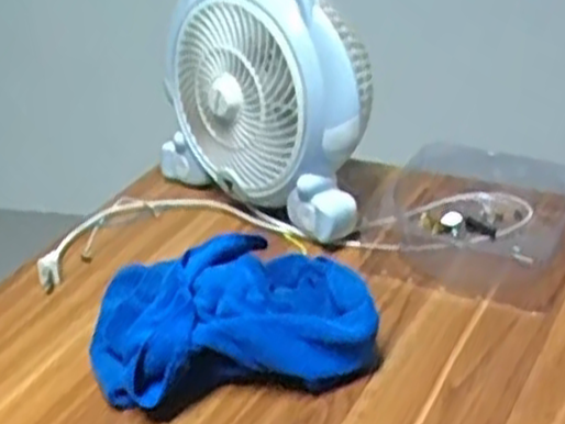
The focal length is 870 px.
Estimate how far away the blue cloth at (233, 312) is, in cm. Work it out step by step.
Edges: (89, 346), (375, 305)
Real size ≈ 23.0 cm
Size in the image = √((375 − 89)² + (346 − 305)²) = 289 px
Depth = focal length × real size ÷ size in the image = 870 × 23.0 ÷ 289 = 69.2 cm
